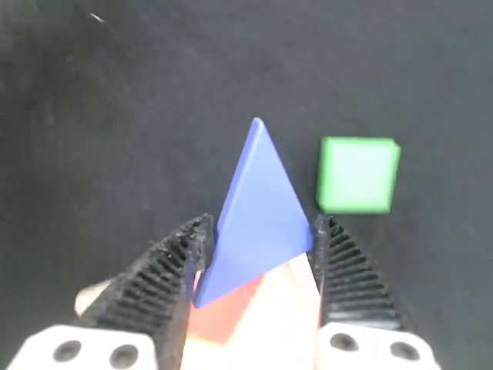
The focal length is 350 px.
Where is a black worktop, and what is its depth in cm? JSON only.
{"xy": [115, 116], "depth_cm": 16.1}
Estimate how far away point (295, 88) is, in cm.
17.2
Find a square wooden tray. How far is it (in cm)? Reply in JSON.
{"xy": [288, 308], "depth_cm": 19.9}
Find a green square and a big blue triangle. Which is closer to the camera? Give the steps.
Green square: pixel (358, 173), depth ≈ 17.1 cm
Big blue triangle: pixel (259, 204), depth ≈ 12.3 cm
Comparison: 12.3 < 17.1
Answer: big blue triangle
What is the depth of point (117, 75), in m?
0.16
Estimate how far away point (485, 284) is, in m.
0.22
